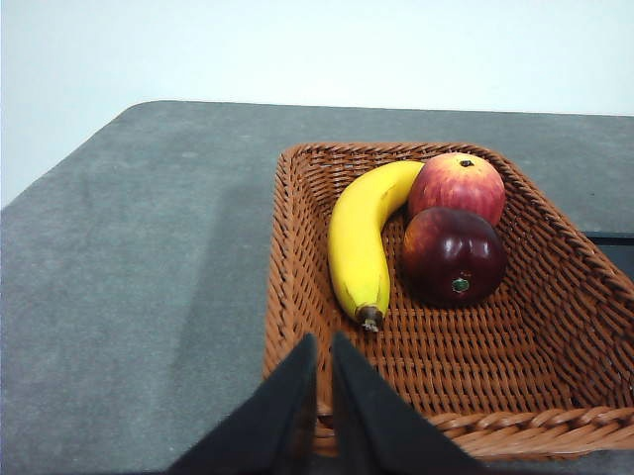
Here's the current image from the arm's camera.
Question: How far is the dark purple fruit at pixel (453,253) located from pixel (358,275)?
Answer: About 5.9 centimeters, straight-line.

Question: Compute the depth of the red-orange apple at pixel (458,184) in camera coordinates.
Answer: Approximately 31.7 centimeters.

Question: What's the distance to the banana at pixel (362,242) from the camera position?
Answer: 29.2 centimeters or so.

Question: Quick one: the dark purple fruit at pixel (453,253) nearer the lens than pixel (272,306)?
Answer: no

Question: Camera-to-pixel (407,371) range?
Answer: 25.1 centimeters, roughly.

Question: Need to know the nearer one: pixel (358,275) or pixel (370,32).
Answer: Pixel (358,275) sits closer.

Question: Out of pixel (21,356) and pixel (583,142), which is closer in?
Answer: Pixel (21,356) sits closer.

